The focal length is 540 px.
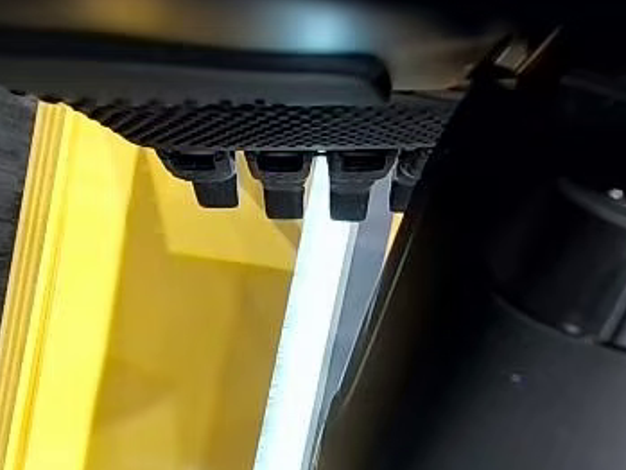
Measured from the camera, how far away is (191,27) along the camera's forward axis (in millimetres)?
54

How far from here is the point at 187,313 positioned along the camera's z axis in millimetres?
672

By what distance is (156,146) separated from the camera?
0.10m

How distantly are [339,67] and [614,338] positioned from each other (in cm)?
4.0

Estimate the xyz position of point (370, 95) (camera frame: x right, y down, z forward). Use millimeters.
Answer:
(7, -16, 64)

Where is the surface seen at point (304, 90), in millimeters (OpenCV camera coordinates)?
(-1, -17, 64)

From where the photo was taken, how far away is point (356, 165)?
0.433ft

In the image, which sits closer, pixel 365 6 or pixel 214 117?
pixel 365 6

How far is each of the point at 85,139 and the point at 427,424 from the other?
1.752 ft

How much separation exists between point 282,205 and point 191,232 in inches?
19.57

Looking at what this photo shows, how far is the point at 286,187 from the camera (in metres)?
0.16

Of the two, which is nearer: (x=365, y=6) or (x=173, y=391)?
(x=365, y=6)

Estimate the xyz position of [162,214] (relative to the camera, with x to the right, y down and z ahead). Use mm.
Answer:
(-171, -23, 617)

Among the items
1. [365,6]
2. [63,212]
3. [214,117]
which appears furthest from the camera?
[63,212]

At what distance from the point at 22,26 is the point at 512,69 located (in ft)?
0.17

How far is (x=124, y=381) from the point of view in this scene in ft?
2.00

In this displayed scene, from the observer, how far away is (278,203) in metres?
0.17

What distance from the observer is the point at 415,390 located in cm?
6.3

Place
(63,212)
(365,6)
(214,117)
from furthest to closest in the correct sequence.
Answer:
(63,212), (214,117), (365,6)

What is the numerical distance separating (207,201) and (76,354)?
1.492 feet

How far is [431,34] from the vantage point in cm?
5.5
